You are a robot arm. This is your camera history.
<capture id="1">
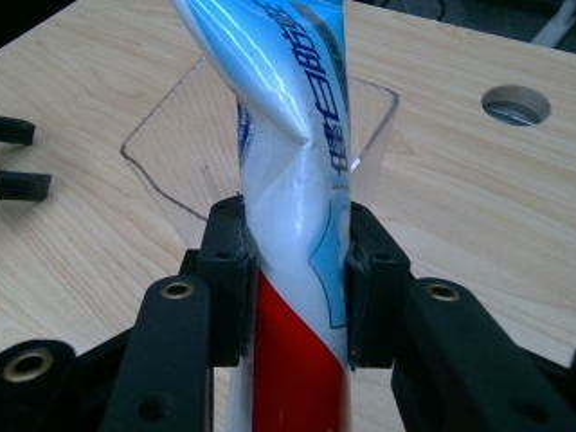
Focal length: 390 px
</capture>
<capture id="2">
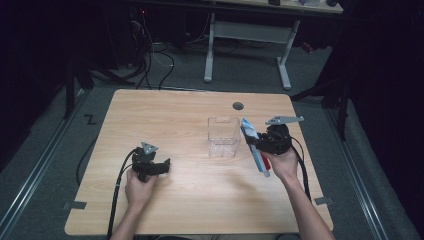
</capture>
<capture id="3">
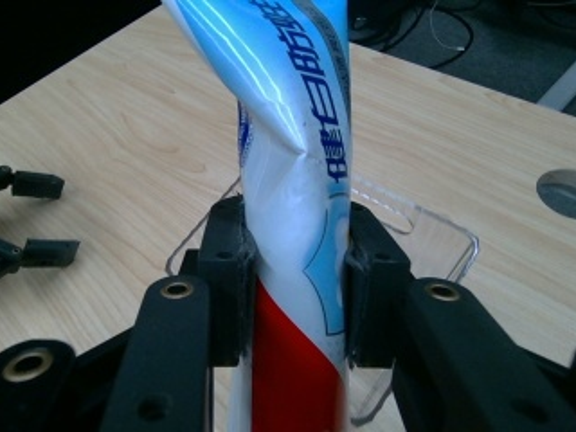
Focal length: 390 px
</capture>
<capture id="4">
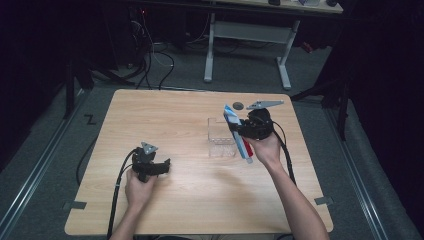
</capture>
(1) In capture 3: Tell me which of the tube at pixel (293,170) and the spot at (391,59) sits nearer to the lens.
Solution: the tube at pixel (293,170)
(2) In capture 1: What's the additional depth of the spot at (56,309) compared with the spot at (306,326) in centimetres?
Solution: ~17.9cm
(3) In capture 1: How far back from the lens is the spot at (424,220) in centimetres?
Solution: ~27.7cm
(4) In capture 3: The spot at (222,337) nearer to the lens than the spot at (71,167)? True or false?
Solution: true
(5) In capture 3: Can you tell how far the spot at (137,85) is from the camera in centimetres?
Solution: ~44.1cm
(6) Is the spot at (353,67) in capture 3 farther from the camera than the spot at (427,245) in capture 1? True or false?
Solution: true
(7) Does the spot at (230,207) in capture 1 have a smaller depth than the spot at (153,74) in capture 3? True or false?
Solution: true
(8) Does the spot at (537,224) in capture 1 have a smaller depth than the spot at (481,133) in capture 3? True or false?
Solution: true
